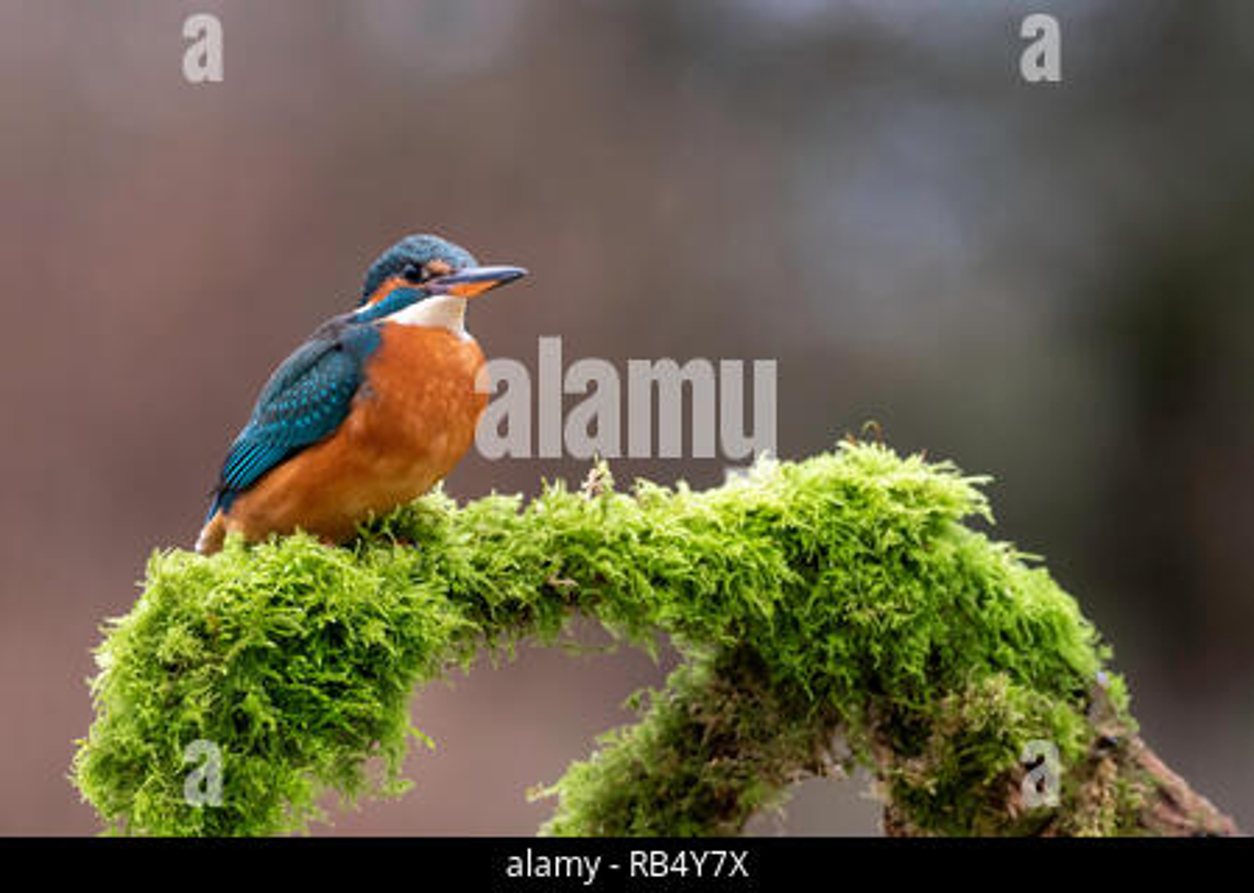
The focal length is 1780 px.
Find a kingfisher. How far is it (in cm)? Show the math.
Position in the image: (364, 403)
Opposite edges: (210, 553), (481, 266)
Size in the image = √((481 − 210)² + (553 − 266)²) = 395 px
True size ≈ 12.8 cm
Depth = focal length × true size ÷ size in the image = 1780 × 12.8 ÷ 395 = 57.7 cm
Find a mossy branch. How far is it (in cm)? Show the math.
Position in the image: (702, 570)
Opposite edges: (99, 654), (1104, 662)
Size in the image = √((1104 − 99)² + (662 − 654)²) = 1005 px
True size ≈ 33.1 cm
Depth = focal length × true size ÷ size in the image = 1780 × 33.1 ÷ 1005 = 58.6 cm
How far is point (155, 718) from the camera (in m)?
0.505
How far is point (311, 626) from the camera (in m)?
0.521
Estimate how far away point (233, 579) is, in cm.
52.5
